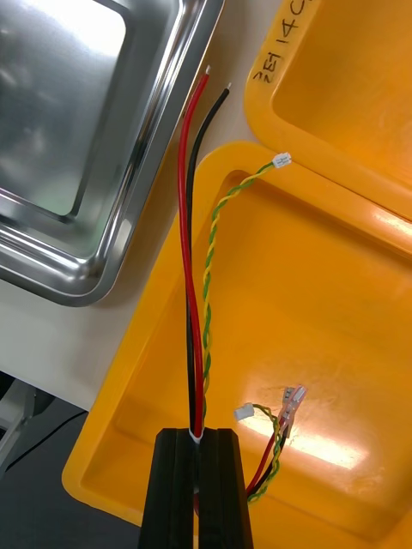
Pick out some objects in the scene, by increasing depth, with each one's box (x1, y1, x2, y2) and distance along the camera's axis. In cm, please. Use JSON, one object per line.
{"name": "yellow plastic tray", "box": [245, 0, 412, 220], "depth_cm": 21.9}
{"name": "metal tray", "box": [0, 0, 224, 305], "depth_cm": 23.4}
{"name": "yellow plastic tray", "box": [64, 143, 412, 549], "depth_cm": 26.4}

